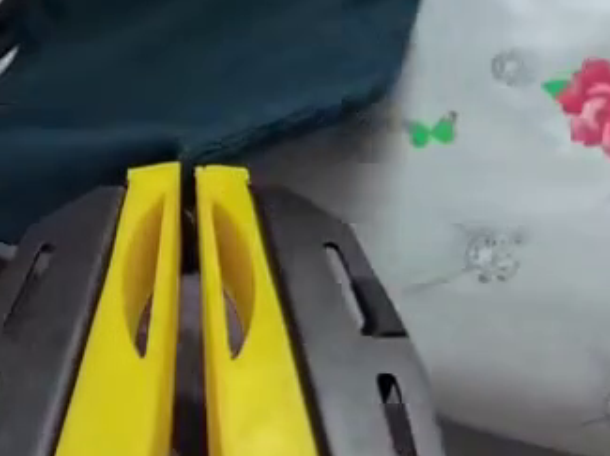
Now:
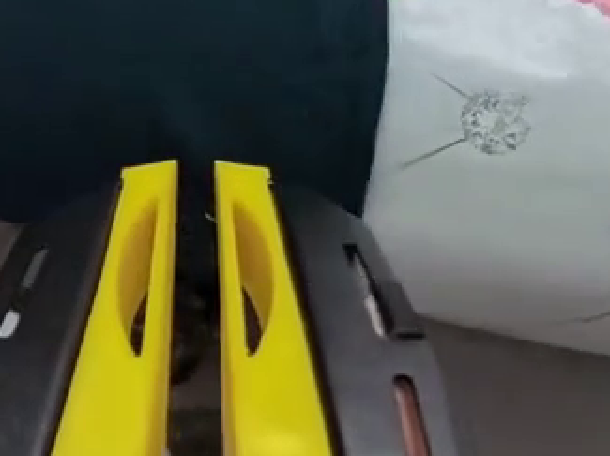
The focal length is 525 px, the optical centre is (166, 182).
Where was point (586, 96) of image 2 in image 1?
[581, 229]
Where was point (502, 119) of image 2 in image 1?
[497, 254]
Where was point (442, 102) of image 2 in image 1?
[447, 238]
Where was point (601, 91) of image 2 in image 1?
[596, 223]
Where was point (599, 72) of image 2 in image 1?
[596, 208]
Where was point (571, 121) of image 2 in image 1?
[564, 252]
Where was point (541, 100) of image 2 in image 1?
[537, 233]
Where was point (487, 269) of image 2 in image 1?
[477, 381]
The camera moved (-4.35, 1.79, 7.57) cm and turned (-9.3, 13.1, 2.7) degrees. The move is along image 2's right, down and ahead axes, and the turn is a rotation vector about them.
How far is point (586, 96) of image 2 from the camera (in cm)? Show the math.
In image 1: (581, 229)
Lens distortion: too large to triangulate
Depth ≈ 22.6 cm
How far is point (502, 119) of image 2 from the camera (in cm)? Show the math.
In image 1: (497, 254)
Lens distortion: too large to triangulate
Depth ≈ 24.2 cm
